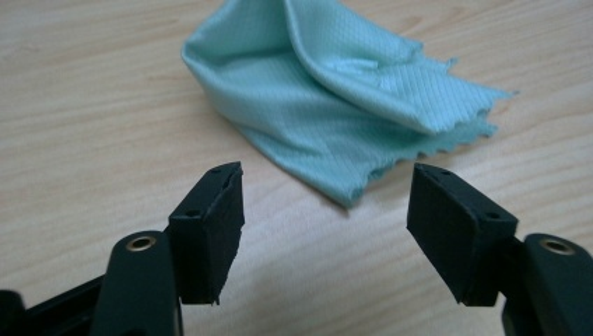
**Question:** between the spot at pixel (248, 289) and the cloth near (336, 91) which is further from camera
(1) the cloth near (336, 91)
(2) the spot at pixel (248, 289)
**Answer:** 1

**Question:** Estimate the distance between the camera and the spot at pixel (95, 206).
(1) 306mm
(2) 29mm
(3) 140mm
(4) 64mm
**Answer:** 3

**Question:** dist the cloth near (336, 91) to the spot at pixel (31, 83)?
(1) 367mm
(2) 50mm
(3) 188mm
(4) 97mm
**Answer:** 3

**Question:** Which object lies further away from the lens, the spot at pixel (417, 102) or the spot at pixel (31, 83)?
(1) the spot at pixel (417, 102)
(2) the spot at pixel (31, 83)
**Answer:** 2

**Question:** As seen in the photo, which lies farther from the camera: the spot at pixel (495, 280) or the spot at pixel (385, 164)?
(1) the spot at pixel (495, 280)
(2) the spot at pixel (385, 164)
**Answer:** 2

